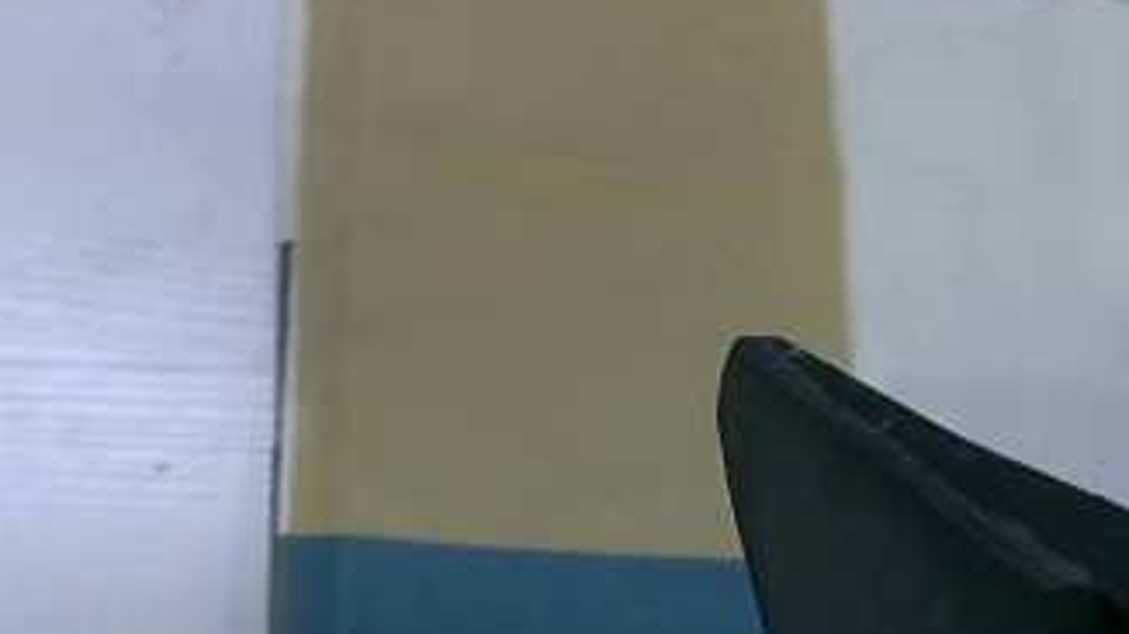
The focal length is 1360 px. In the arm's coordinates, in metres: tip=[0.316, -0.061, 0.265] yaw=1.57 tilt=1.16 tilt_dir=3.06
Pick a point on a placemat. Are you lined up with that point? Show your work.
Placemat: at (767, 150)
Where the gripper would land if it went straight down: (194, 489)
Offset right in the picture ≈ 0.177 m
Offset up in the picture ≈ 0.109 m
Picture right, in the arm's axes = (cos(yaw), sin(yaw)) = (cos(1.57), sin(1.57)) = (0.001, 1.000)
Picture up, in the arm's axes = (-sin(yaw), cos(yaw)) = (-1.000, 0.001)
Move = offset right · picture right + offset up · picture up = 0.177 · (0.001, 1.000) + 0.109 · (-1.000, 0.001) = (-0.109, 0.177) m
New position = tip + move = (0.316, -0.061) + (-0.109, 0.177) = (0.207, 0.116) m
Length of the move = √((-0.109)² + 0.177²) = 0.208 m
Lined up (within 0.02 m)? 0.208 ≥ 0.02, so no
